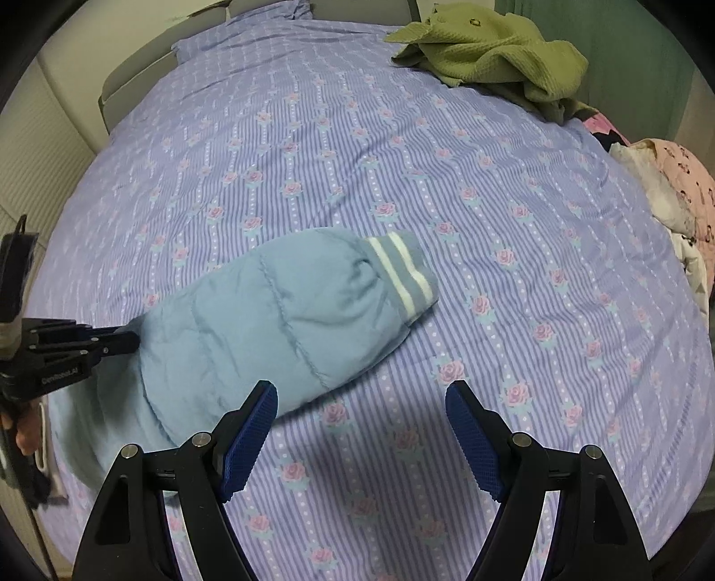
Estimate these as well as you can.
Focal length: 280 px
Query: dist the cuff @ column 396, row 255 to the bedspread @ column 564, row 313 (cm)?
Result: The distance is about 17.5 cm.
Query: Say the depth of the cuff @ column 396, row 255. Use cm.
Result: It's 19.8 cm away.
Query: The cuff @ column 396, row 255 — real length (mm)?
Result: Approximately 63 mm.
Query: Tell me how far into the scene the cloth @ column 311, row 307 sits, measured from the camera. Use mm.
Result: It's 180 mm away.
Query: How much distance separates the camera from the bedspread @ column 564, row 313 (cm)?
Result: Estimated at 21.0 cm.
